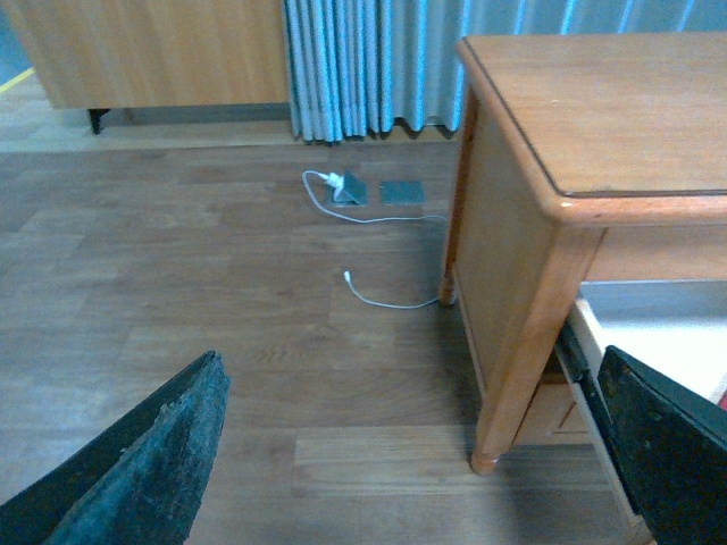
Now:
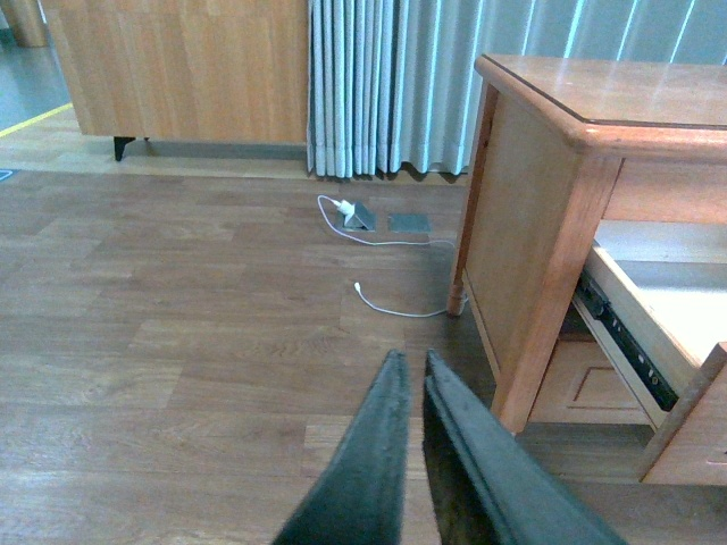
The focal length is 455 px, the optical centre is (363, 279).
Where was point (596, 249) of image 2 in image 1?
[579, 303]
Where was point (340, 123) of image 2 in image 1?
[324, 84]
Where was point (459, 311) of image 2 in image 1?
[451, 301]
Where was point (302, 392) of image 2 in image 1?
[292, 402]
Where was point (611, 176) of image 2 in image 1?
[593, 242]
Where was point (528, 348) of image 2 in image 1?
[509, 390]
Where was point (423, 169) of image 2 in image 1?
[416, 127]
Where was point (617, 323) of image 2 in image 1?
[595, 395]
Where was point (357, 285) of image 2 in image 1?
[347, 274]
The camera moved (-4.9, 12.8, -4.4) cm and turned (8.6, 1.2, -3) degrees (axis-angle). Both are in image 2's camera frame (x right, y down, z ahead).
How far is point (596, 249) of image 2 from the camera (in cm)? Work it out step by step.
Match in image 1: (579, 303)
Lens distortion: small
Corrected for the turn = (579, 303) rotated by (-8.6, -1.2, 3) degrees = (568, 383)
Parallax in y = 383 - 249 = 134 px
Pixels from centre = 383 - 279 = 104 px
Depth = (focal length * move down - pixels from centre * move ahead) / parallax = (455 * 12.8 - 104 * (-4.4)) / 134 = (5824 - (-457.6)) / 134 = 6281.6 / 134 = 46.9 cm
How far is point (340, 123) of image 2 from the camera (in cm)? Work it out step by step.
Match in image 1: (324, 84)
Lens distortion: small
Corrected for the turn = (324, 84) rotated by (-8.6, -1.2, 3) degrees = (325, 158)
Parallax in y = 158 - 123 = 35 px
Pixels from centre = 158 - 279 = -121 px
Depth = (focal length * move down - pixels from centre * move ahead) / parallax = (455 * 12.8 - (-121) * (-4.4)) / 35 = (5824 - 532.4) / 35 = 5291.6 / 35 = 151.2 cm
